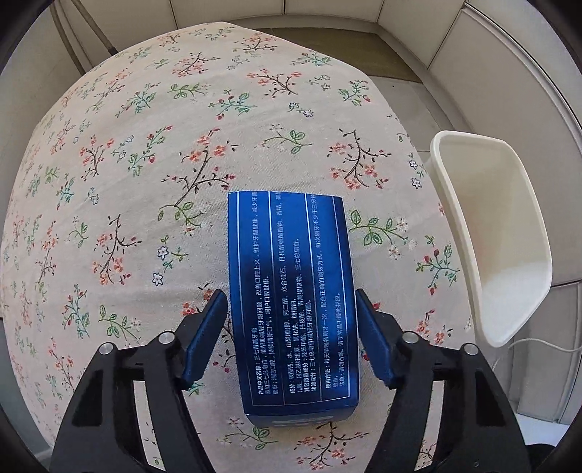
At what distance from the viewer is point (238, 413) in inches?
4.34

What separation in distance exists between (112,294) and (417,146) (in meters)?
0.66

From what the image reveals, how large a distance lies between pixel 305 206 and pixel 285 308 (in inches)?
1.82

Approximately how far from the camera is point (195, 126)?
158mm

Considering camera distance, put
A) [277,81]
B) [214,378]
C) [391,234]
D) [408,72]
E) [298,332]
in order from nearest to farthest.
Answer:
[298,332] < [214,378] < [391,234] < [277,81] < [408,72]

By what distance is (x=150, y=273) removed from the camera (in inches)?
5.09

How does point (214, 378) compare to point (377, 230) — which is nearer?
point (214, 378)

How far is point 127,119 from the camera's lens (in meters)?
0.16

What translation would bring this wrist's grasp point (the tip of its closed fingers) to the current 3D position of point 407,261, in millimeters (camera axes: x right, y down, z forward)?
(81, -18, 9)

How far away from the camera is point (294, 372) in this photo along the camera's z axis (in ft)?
0.28

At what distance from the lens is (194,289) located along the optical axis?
0.424 feet

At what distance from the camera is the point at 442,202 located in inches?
6.33

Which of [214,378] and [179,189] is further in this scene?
[179,189]

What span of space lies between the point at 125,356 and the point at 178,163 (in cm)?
13.7

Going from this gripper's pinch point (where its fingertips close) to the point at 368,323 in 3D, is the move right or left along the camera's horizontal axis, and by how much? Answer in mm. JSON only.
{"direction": "right", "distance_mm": 34}

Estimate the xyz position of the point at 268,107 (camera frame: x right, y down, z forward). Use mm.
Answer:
(-19, -110, 167)

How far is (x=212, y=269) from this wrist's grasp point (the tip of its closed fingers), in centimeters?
5.1

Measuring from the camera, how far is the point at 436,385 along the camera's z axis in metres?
0.12

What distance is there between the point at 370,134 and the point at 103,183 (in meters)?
0.24

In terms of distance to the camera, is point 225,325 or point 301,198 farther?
point 225,325

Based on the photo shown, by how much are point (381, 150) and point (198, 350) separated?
0.18 meters

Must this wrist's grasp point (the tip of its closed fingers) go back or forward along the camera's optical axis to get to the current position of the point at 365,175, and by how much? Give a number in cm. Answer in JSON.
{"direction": "forward", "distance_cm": 2.3}

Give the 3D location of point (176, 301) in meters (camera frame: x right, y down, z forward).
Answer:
(-0.073, 0.041, 0.126)

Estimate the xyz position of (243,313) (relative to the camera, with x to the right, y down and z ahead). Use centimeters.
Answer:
(-2.0, 3.2, 9.1)

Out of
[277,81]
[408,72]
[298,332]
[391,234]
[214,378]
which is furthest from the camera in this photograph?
[408,72]

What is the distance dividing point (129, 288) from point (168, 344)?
90 millimetres

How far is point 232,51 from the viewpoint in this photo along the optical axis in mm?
193
